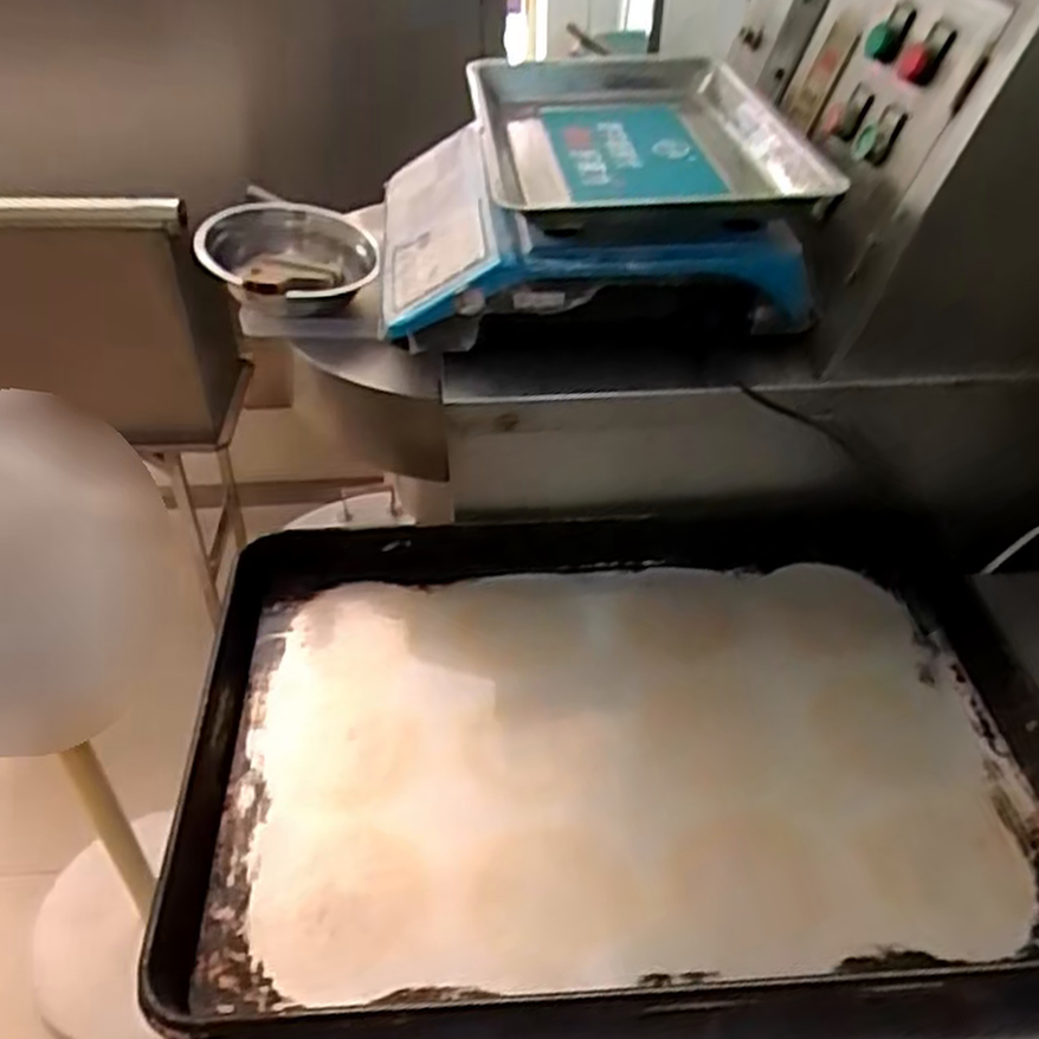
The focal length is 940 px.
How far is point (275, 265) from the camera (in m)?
0.839
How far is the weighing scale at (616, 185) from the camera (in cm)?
86.7
